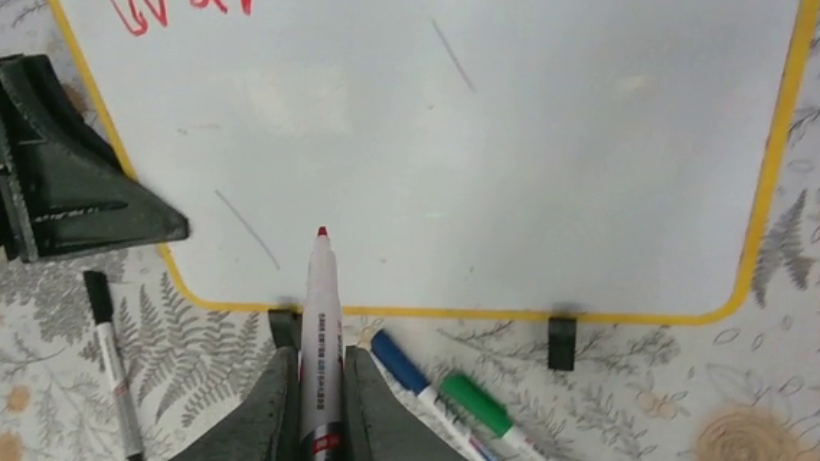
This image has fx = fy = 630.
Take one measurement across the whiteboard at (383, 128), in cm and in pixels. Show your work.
True size ≈ 29.5 cm
Edge pixels: (104, 128), (776, 128)
Apparent size = 776 − 104 = 672 px
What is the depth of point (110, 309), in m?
0.438
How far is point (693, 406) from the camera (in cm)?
30.6
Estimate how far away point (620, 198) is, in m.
0.252
